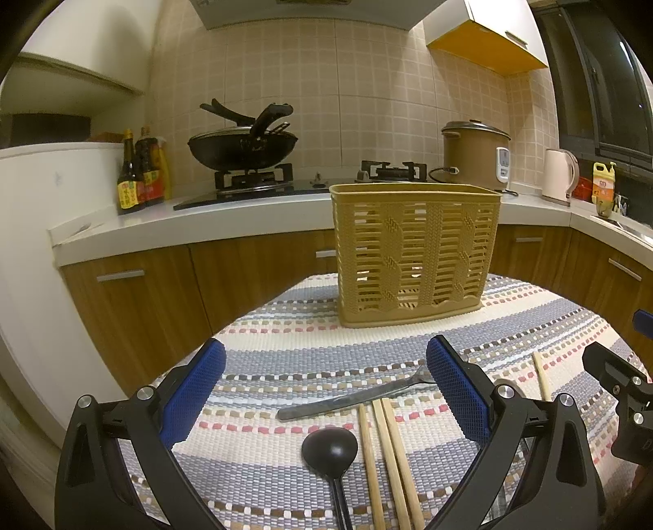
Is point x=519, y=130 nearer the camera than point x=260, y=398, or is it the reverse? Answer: Point x=260, y=398.
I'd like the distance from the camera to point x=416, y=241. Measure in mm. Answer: 226 millimeters.
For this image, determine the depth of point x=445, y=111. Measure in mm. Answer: 878 millimeters.
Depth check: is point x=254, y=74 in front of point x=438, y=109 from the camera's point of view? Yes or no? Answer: Yes.
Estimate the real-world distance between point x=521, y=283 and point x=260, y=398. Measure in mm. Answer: 390 millimeters.
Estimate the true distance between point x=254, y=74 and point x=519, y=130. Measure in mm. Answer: 1296 millimeters.
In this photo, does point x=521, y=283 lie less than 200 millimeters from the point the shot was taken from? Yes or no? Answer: No.
